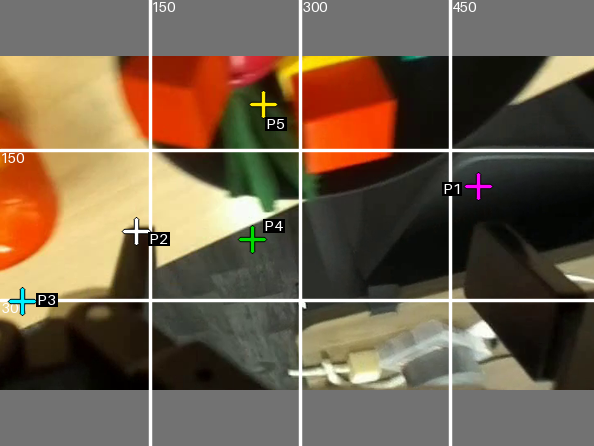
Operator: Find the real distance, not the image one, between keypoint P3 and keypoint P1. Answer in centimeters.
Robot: 99.8 centimetres
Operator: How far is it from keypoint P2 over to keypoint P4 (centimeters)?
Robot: 149.0 centimetres
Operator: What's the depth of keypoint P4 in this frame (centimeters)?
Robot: 163.6 centimetres
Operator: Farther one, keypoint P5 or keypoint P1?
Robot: keypoint P1
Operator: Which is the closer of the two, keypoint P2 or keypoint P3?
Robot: keypoint P2
